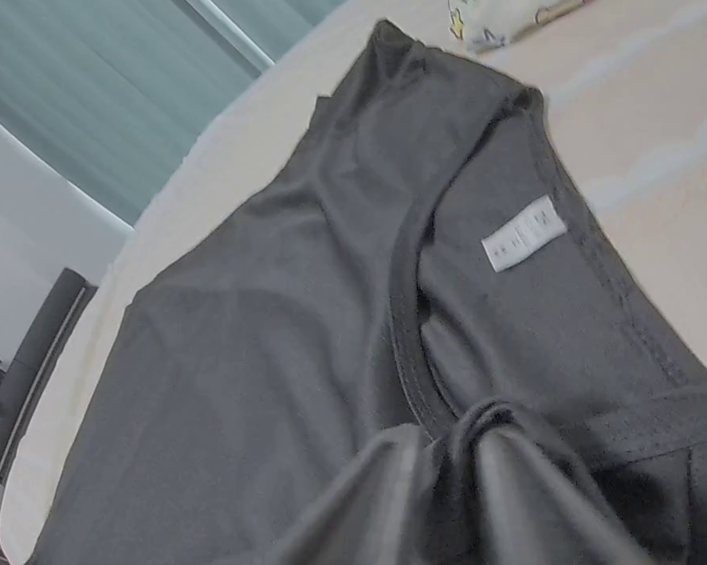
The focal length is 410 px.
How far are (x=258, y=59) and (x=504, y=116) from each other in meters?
1.720

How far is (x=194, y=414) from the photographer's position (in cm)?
24.7

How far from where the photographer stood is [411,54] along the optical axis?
30.2 cm

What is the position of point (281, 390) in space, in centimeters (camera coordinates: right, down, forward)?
(-3.6, 5.4, 20.9)

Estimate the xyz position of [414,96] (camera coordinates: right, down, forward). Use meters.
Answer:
(0.041, -0.133, 0.275)

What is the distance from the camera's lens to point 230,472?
18.4cm

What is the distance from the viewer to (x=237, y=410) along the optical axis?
0.738 feet

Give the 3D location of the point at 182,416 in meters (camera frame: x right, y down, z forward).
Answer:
(-0.111, 0.087, 0.262)

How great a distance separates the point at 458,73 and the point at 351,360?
0.624ft

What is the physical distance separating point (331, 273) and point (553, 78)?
0.161m

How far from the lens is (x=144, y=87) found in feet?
5.750

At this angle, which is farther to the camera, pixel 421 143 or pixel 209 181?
pixel 209 181

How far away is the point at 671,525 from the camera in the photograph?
0.220 ft

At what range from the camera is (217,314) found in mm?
319

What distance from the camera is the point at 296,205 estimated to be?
1.029 feet

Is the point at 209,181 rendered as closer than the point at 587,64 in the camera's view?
No

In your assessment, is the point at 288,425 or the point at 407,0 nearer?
the point at 288,425

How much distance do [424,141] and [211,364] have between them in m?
0.202

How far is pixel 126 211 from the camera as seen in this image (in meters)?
2.465

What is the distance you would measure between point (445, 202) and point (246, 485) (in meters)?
0.155

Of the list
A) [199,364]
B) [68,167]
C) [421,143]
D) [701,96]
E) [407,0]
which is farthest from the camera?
[68,167]

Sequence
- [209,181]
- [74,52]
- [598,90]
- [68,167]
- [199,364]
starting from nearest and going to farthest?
[598,90] < [199,364] < [209,181] < [74,52] < [68,167]

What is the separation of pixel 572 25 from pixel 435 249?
0.167 meters
